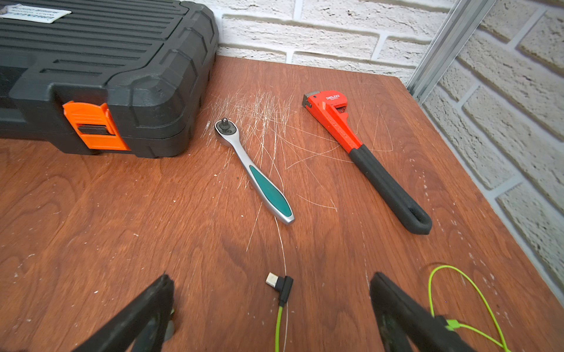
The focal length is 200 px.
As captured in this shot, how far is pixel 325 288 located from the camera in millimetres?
157

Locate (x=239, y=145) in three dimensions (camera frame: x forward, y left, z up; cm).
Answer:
(22.6, 3.8, 2.8)

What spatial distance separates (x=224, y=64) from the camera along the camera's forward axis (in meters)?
0.373

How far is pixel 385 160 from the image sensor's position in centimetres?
25.4

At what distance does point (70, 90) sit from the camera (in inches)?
6.23

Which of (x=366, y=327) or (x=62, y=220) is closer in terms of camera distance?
(x=366, y=327)

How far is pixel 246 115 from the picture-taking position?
11.00 inches

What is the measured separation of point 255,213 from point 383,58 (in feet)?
1.329

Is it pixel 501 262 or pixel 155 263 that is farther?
pixel 501 262

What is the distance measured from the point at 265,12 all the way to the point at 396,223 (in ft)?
1.203

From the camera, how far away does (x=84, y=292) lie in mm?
143

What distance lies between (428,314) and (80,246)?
0.230 meters

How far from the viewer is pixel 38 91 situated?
155 millimetres

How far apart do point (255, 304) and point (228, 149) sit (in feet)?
0.505

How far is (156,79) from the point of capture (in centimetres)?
17.5

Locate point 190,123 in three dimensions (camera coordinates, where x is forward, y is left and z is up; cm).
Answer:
(21.9, 9.0, 5.1)
